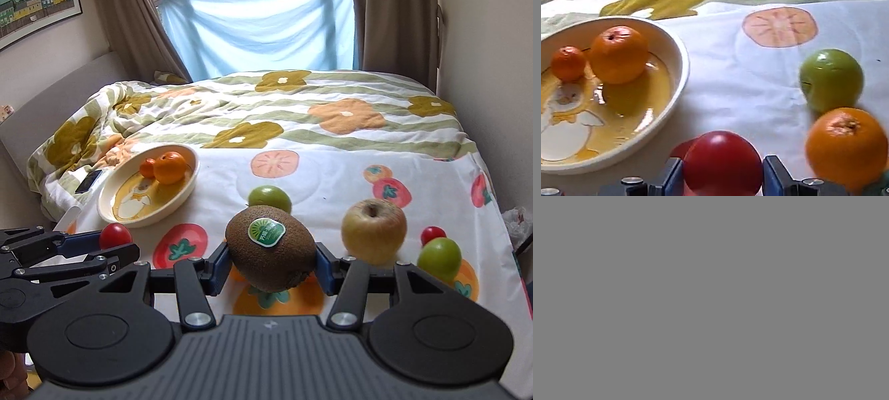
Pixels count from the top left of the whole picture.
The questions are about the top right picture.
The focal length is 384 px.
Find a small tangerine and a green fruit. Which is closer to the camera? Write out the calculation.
Small tangerine: pixel (568, 63), depth ≈ 35.4 cm
Green fruit: pixel (831, 79), depth ≈ 29.4 cm
Comparison: 29.4 < 35.4
Closer to the camera: green fruit
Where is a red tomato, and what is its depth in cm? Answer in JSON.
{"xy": [723, 168], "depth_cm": 14.1}
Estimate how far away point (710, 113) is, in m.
0.332
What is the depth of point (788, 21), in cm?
42.3
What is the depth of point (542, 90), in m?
0.362
